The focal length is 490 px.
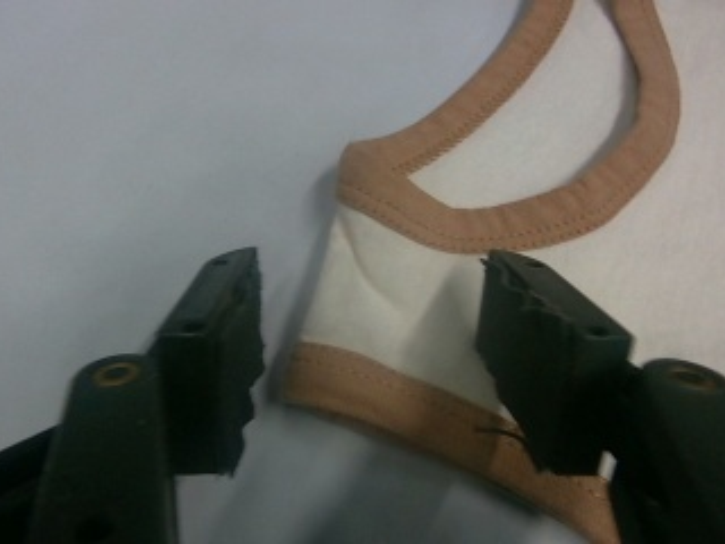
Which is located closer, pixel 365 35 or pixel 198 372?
pixel 198 372

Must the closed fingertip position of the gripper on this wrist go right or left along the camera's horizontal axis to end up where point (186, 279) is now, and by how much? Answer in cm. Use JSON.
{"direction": "left", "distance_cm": 4.1}

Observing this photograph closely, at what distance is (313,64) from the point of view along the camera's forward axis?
0.135 metres

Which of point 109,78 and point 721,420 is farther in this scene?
point 109,78

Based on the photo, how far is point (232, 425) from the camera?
0.073 meters

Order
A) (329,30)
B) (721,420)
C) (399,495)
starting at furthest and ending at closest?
(329,30)
(399,495)
(721,420)

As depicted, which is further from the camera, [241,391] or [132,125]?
[132,125]

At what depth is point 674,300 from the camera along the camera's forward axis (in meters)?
0.115

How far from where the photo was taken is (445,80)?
13.6cm

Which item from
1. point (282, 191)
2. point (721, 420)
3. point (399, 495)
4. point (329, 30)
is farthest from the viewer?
point (329, 30)

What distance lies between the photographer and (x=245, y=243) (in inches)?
4.44

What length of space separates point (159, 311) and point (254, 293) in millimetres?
31

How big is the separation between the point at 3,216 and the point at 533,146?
0.434 feet

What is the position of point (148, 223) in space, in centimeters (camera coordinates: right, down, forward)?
(-5.1, -1.2, 11.3)

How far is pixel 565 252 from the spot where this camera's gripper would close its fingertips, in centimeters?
4.8

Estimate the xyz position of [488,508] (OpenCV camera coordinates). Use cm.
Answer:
(2.4, 4.5, 9.5)

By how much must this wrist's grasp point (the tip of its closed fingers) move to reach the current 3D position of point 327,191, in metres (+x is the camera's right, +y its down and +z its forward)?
(-0.010, -0.027, 0.006)

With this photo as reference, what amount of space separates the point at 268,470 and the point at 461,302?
0.054 metres

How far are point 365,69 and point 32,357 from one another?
0.109 meters

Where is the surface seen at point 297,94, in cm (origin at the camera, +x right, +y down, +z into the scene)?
(-1.8, -4.8, 13.1)

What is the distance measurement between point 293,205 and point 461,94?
56mm

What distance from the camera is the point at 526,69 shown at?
0.458 feet

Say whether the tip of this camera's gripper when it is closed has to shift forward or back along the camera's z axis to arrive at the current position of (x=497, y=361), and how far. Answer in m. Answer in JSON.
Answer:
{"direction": "back", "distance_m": 0.027}

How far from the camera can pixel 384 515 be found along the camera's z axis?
93 mm

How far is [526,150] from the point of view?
129 millimetres

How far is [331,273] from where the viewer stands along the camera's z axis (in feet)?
0.365
